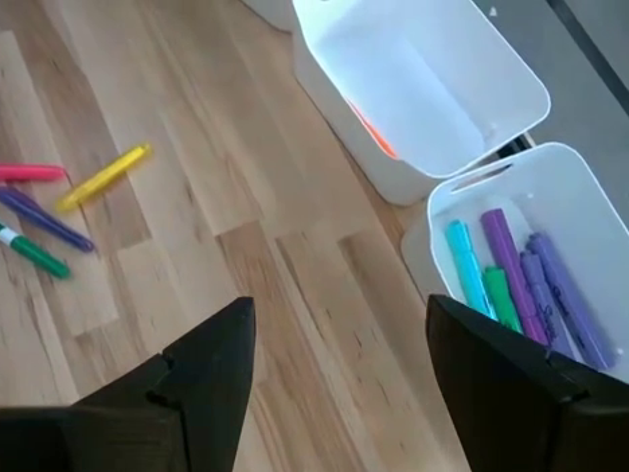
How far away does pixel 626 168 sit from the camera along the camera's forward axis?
1.486 metres

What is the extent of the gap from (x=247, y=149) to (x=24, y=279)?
0.200 metres

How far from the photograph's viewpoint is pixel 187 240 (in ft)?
1.134

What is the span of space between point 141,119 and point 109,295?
0.153 m

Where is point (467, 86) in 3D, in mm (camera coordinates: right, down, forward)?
(140, -137, 404)

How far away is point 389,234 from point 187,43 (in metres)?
0.254

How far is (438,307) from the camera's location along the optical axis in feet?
0.323

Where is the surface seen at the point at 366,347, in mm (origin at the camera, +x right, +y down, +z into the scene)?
(40, 87, 342)

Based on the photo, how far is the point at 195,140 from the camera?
37.2cm

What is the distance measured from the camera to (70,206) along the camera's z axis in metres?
0.335

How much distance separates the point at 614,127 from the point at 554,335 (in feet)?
5.031

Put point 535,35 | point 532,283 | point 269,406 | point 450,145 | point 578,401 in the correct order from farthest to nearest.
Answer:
point 535,35 → point 450,145 → point 532,283 → point 269,406 → point 578,401

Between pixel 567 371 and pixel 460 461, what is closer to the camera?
pixel 567 371

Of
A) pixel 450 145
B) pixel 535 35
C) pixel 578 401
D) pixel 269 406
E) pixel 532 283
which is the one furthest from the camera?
pixel 535 35

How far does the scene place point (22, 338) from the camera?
0.305 m

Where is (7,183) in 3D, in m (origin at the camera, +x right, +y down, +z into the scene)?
(-0.244, -0.042, 0.337)

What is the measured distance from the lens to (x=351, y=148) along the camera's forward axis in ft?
1.253

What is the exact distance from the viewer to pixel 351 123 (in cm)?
35.6

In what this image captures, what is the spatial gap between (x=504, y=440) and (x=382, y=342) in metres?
0.278

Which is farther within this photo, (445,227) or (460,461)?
(445,227)

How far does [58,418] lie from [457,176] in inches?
11.98

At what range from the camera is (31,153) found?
34.6 cm

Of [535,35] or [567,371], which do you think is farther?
[535,35]
